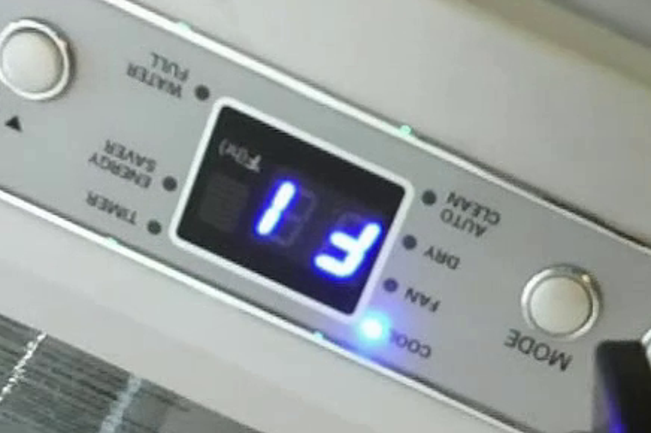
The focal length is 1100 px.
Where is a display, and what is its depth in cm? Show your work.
Position in the image: (288, 211)
Edge pixels: (197, 169), (382, 253)
Span in the image = √((382 - 197)² + (253 - 169)²) = 203 px
Actual span ≈ 4.1 cm
Depth = focal length · actual span / span in the image = 1100 · 4.1 / 203 = 22.2 cm
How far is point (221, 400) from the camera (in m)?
0.235
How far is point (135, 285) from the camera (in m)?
0.229
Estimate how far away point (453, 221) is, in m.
0.218
